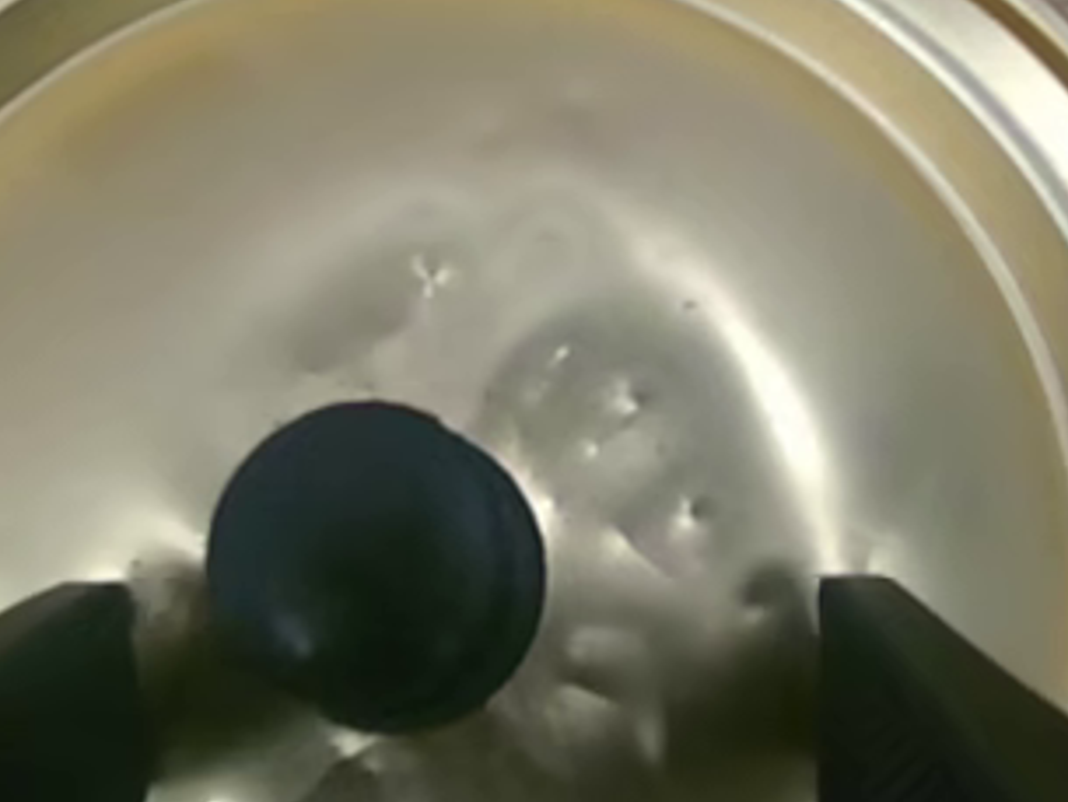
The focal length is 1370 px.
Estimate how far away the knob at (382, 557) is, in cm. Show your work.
Actual size: about 2.4 cm
Endpoints: (300, 699), (456, 433)
Size in the image = sqrt((456 - 300)^2 + (699 - 433)^2) = 308 px
Distance from the camera = focal length * actual size / size in the image = 1370 * 2.4 / 308 = 10.7 cm
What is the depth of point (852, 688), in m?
0.112
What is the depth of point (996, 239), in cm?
14.1
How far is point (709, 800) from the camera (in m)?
0.124
